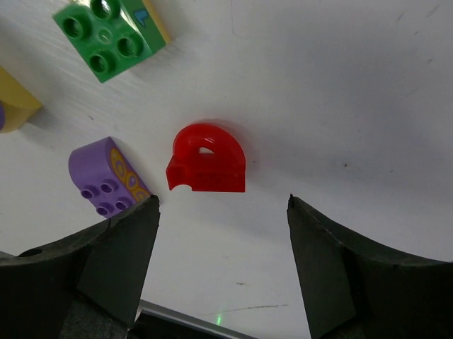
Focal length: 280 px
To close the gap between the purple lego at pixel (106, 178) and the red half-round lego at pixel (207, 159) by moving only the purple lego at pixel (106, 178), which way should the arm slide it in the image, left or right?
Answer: right
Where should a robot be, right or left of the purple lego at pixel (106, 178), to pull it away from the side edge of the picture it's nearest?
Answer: right
